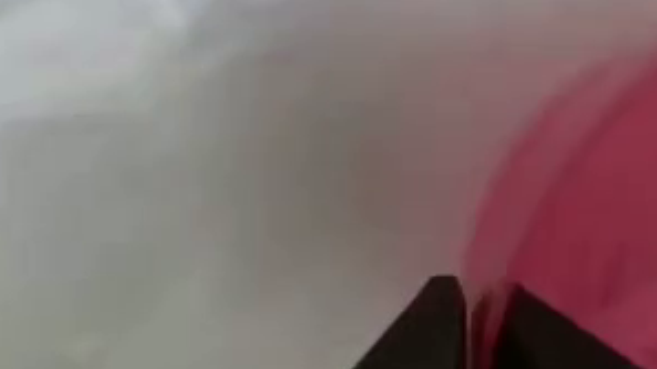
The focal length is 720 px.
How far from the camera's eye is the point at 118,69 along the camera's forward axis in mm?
127

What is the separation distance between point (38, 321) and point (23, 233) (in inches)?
0.65

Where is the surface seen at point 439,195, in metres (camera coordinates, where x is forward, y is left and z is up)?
(0.135, -0.021, -0.002)

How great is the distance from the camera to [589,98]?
132 mm

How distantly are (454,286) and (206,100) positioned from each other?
5.6cm

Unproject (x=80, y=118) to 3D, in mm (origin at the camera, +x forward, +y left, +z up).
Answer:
(127, 42, 11)

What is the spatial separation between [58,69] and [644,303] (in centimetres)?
11.4

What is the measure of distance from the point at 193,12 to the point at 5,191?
0.146ft

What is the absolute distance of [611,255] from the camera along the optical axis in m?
0.130

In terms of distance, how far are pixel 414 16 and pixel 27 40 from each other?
0.215 ft

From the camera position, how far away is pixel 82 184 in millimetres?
130

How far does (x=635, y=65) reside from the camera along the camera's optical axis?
0.132 meters

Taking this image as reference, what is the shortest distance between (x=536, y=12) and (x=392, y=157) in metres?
0.038

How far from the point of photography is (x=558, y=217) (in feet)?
0.429

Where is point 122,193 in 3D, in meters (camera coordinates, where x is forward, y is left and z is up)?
(0.131, 0.036, -0.002)

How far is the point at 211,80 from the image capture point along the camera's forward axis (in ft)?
0.421

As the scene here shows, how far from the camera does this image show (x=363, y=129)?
132 millimetres

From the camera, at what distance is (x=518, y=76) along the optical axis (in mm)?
132
